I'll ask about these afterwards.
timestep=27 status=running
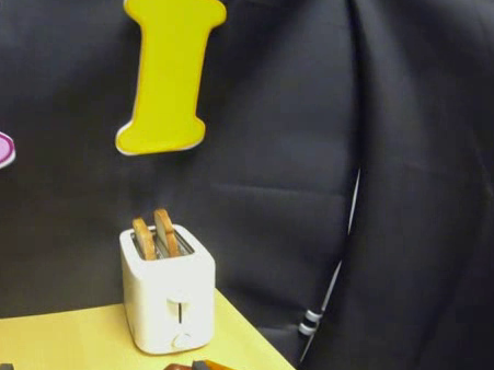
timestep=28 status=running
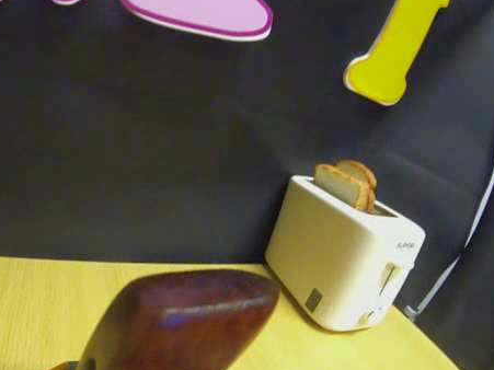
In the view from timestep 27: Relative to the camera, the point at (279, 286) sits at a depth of 27.9 inches.
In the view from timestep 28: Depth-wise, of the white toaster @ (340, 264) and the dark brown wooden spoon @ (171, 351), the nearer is the dark brown wooden spoon.
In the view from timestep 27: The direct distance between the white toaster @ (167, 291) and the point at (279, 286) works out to 13.0 inches.
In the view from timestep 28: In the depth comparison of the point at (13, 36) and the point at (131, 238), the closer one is the point at (13, 36).
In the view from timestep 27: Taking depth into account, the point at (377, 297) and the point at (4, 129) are 26.8 inches apart.
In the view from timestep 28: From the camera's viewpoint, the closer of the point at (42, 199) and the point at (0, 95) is the point at (0, 95).
